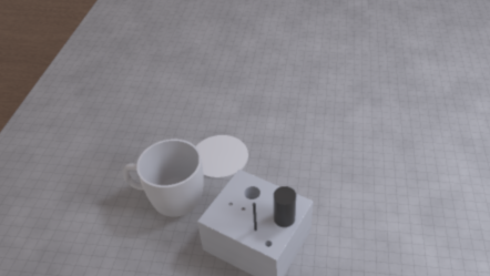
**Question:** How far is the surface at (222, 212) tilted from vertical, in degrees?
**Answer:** approximately 90°

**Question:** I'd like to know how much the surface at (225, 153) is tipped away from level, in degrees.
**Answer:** approximately 0°

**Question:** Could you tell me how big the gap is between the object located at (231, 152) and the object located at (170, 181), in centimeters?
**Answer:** approximately 1.6 cm

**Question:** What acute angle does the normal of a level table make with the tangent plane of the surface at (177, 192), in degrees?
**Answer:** approximately 1°

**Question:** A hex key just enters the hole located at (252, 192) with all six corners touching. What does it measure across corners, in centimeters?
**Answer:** approximately 2.4 cm

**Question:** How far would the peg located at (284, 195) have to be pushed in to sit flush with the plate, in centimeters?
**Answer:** approximately 5.1 cm

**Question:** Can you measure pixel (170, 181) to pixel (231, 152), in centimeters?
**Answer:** approximately 11.4 cm

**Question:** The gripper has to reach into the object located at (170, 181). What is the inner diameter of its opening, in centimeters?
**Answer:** approximately 8.8 cm

